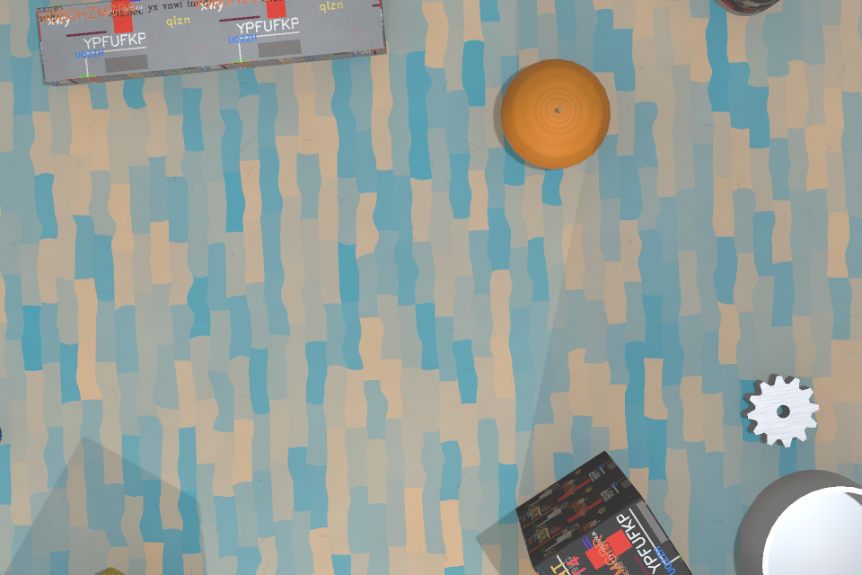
Q: How far from the camera would you say the gear located at 791,412 is in cm?
A: 111.6 cm
Q: Taking 270 cm as the threshold, is the spot at 757,569 beyond it from the camera?
A: no
Q: What's the distance to the box located at 200,36 from the camera position in cm?
A: 109.6 cm
Q: Between the box located at 200,36 and the spot at 765,559, how far is it in cm?
A: 42.6 cm
Q: the depth at the spot at 323,551 in cm?
A: 113.9 cm
Q: Find the distance between the spot at 761,437 and the camera. Answer in cm.
A: 113.5 cm
Q: I'd like the distance from the camera to the spot at 765,559. Answer in cm.
A: 106.0 cm
